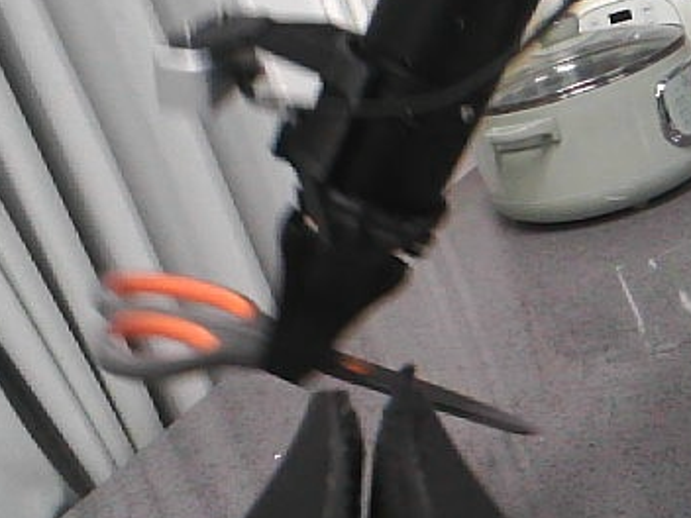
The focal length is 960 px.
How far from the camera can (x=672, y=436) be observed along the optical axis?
22.55 inches

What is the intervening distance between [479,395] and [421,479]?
62.2 cm

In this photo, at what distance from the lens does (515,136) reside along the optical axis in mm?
884

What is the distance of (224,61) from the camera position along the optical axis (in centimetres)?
34.3

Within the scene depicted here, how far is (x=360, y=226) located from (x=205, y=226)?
1.845 feet

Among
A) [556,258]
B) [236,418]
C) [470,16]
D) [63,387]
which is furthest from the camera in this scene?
[556,258]

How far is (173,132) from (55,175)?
0.383ft

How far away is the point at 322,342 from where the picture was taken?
390mm

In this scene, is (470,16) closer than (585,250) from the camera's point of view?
Yes

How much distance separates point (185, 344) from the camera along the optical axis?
37.3 centimetres

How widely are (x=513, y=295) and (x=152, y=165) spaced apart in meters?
0.340

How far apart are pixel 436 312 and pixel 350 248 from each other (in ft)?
1.707

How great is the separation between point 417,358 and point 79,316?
0.275 m

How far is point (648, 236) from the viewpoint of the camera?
0.842m

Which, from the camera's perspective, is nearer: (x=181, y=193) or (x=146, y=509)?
(x=146, y=509)

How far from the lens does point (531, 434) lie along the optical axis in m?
0.625

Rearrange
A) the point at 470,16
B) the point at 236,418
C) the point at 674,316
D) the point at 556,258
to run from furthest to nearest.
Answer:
the point at 556,258 → the point at 236,418 → the point at 674,316 → the point at 470,16

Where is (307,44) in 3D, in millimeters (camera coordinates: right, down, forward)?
(-14, -76, 338)

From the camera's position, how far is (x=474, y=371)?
29.04 inches

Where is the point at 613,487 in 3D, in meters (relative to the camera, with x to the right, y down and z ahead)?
(0.150, 0.127, 0.552)

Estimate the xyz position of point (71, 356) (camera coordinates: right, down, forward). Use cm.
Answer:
(-21.5, 7.6, 77.7)

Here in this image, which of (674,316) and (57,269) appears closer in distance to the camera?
(674,316)

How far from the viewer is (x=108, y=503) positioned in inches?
30.27
